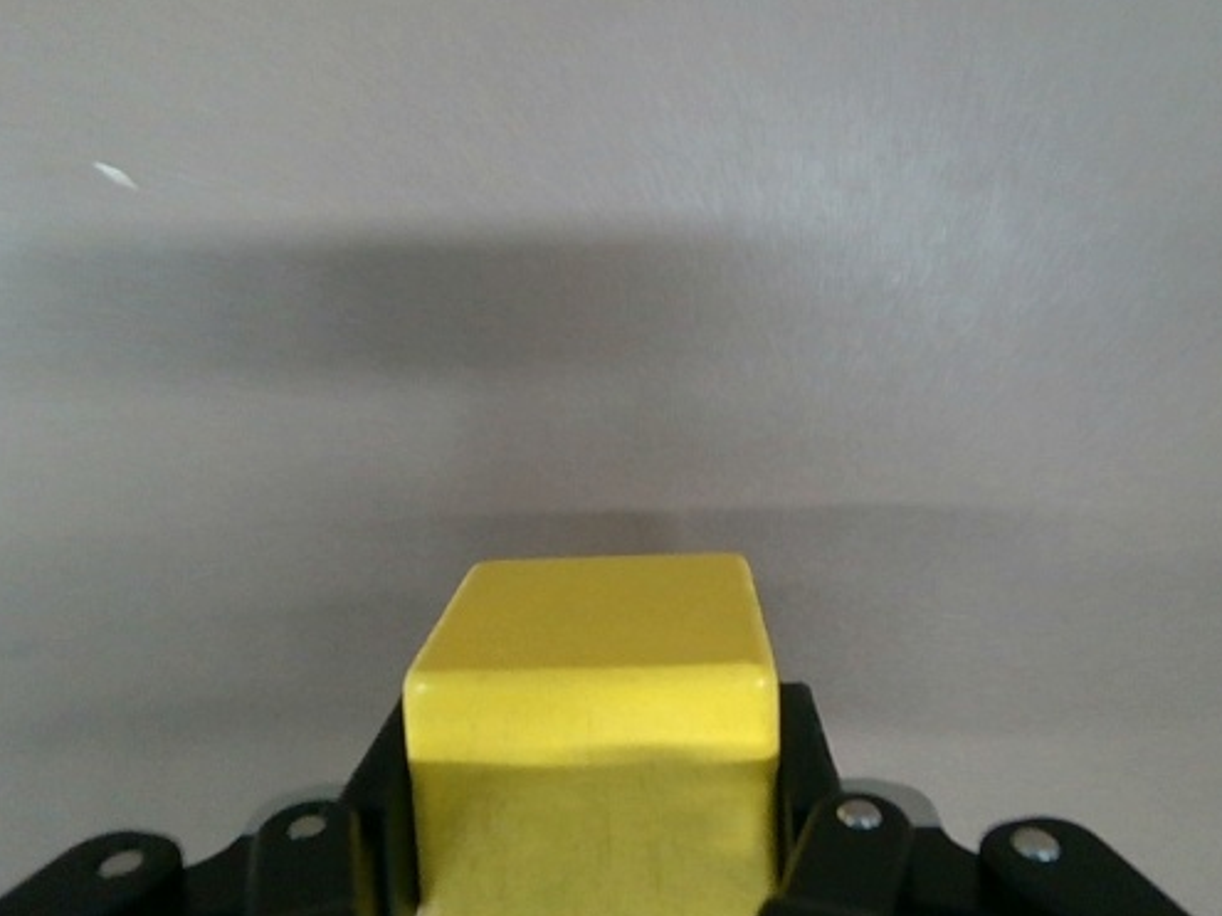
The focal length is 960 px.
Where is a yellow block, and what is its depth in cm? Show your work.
Position in the image: (591, 697)
Edges: (411, 762), (776, 762)
Size in pixels = 776 - 411 = 365 px
True size ≈ 5.0 cm
Distance from the camera = focal length · true size / size in pixels = 960 · 5.0 / 365 = 13.2 cm
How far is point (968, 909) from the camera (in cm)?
10.3
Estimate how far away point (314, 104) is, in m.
0.20
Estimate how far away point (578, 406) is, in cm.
20.6
